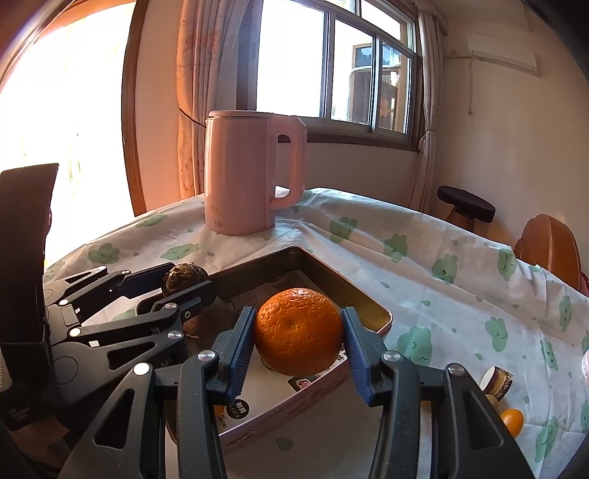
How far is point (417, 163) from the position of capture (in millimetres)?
1881

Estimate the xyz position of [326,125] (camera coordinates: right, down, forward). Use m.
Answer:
(0.191, -0.826, 1.281)

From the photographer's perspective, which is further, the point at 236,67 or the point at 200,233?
the point at 236,67

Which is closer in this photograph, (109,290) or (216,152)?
(109,290)

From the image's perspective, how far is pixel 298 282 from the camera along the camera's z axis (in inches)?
10.86

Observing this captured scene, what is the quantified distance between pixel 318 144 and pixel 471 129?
1726 millimetres

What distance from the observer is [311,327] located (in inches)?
3.76

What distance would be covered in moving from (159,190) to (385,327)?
104.7 centimetres

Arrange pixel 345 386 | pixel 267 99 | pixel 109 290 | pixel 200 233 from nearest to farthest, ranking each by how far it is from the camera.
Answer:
pixel 109 290 → pixel 345 386 → pixel 200 233 → pixel 267 99

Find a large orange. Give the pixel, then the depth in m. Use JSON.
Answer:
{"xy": [298, 332], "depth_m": 0.095}

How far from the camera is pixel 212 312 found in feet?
0.59

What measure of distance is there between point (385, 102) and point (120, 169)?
76.78 inches

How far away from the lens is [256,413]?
14.3 centimetres

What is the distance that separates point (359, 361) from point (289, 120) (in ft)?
1.11

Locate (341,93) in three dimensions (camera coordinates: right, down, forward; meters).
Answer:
(0.304, -1.111, 1.254)

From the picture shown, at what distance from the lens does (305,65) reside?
1020 millimetres

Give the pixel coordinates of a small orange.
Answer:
[512, 421]

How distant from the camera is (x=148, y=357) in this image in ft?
0.24

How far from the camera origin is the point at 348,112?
4.507 ft
